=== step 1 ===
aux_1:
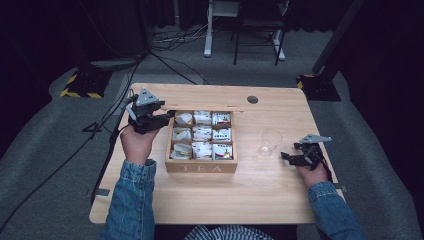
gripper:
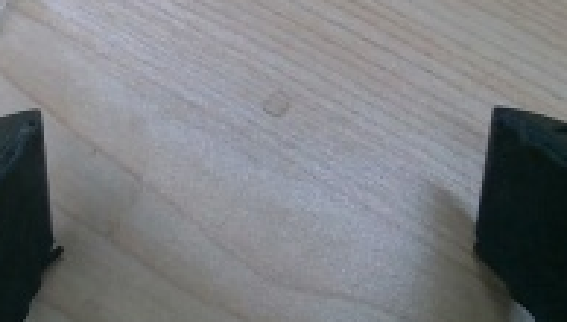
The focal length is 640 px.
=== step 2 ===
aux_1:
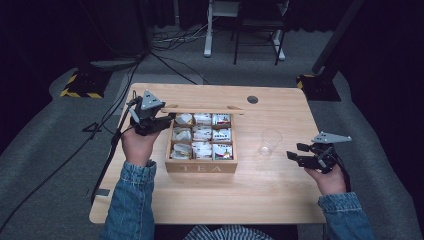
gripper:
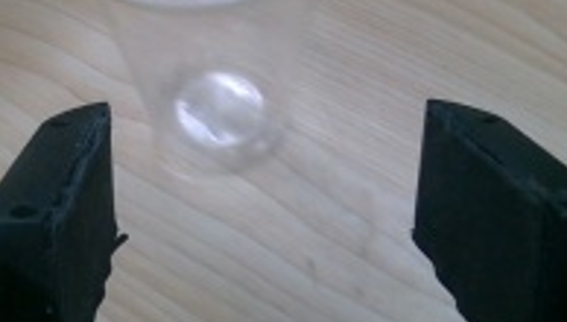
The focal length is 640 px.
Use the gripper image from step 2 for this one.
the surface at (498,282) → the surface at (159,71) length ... 0.109 m
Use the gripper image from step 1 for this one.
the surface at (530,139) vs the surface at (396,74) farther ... the surface at (396,74)
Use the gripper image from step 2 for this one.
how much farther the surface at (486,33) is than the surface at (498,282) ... 0.163 m
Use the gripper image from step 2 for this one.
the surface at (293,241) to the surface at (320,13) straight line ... 0.095 m
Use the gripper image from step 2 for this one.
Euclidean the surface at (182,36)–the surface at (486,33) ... 0.142 m
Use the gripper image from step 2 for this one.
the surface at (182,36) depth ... 0.149 m
